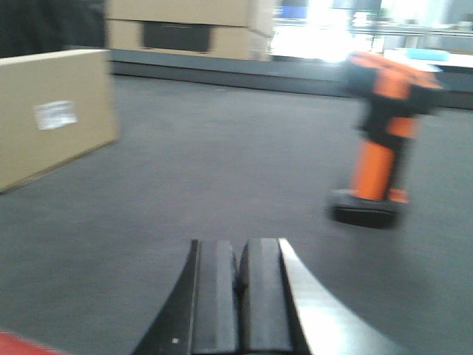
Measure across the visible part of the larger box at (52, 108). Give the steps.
Actual size ≈ 15.6 cm
Edges: (46, 53), (59, 164)
Apparent size = sqrt((59 - 46)^2 + (164 - 53)^2) = 112 px
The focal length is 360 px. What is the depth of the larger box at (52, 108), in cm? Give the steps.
Depth = focal length * actual size / apparent size = 360 * 15.6 / 112 = 50.1 cm
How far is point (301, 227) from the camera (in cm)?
40.0
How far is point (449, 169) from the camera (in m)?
0.542
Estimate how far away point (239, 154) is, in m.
0.590
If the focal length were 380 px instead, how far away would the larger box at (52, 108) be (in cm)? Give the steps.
Depth = focal length * actual size / apparent size = 380 * 15.6 / 112 = 52.9 cm
